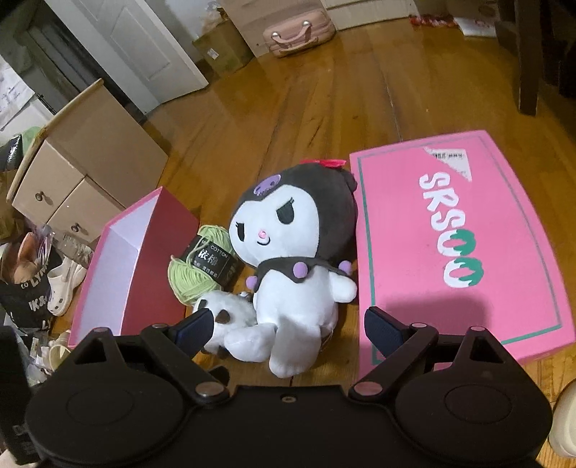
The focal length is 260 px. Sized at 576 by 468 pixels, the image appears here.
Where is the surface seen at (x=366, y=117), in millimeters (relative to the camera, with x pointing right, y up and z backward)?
(152, 257, -455)

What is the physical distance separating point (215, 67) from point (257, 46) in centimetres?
24.6

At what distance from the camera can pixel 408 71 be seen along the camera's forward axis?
19.47 inches

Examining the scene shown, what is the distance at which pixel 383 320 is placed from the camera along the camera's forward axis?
107 millimetres

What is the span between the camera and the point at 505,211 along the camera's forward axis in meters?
0.200

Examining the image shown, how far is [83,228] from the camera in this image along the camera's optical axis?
0.595 m

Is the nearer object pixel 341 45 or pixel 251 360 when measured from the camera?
pixel 251 360

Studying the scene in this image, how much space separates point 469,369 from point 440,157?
0.290m

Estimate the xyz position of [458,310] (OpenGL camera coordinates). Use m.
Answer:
(0.141, -0.049, -0.185)

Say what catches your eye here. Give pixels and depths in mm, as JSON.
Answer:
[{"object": "pink box lid", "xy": [454, 234], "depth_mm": 219}, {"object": "small white fluffy plush", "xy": [227, 317], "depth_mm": 278}, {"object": "open pink box", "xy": [144, 263], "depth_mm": 347}, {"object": "pink case", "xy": [299, 36], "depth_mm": 793}, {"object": "black-and-white plush doll", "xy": [299, 259], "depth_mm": 244}, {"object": "green yarn ball", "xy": [202, 266], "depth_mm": 340}]

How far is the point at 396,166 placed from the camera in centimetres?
29.4

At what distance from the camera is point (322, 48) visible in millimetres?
823

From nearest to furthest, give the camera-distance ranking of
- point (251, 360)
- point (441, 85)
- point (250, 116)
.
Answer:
point (251, 360), point (441, 85), point (250, 116)

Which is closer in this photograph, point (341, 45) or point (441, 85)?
point (441, 85)

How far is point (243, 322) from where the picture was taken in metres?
0.285

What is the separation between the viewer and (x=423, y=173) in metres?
0.269

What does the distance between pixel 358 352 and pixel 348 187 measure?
17.5 cm
